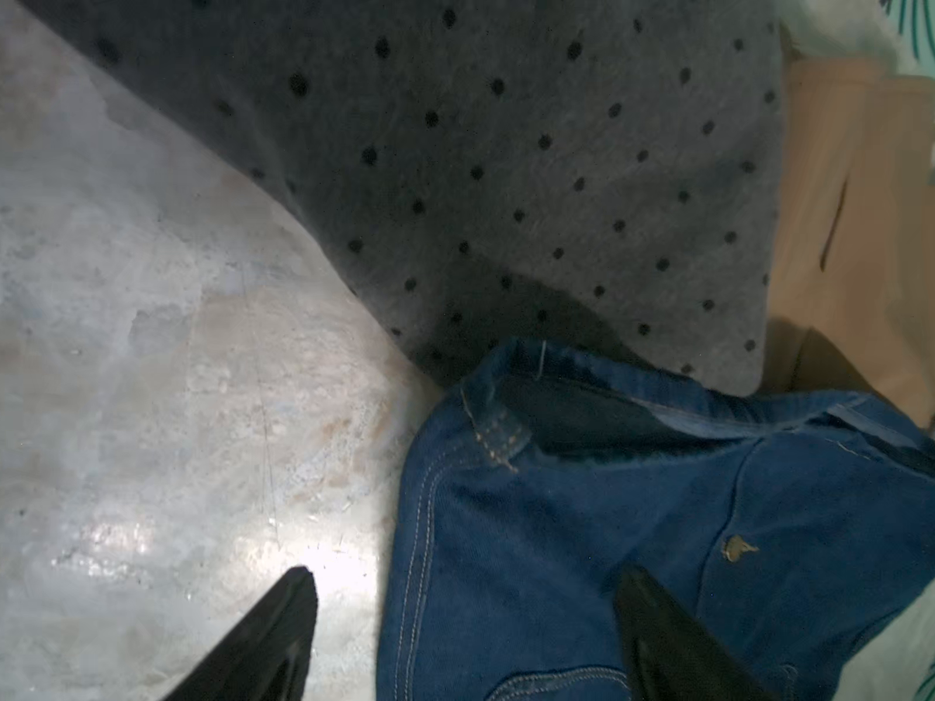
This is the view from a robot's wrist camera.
<question>Does the brass button at column 735, row 548 lie within pixel columns 0 to width / 2?</question>
<answer>no</answer>
<question>Would the part of the tan cloth at column 887, row 244 survive a crop that discards the right half of the image?</question>
<answer>no</answer>
<question>Would at least one of these be false in the camera view: 'the brass button at column 735, row 548 is left of the gripper', 'the gripper is right of the brass button at column 735, row 548'?</question>
<answer>yes</answer>
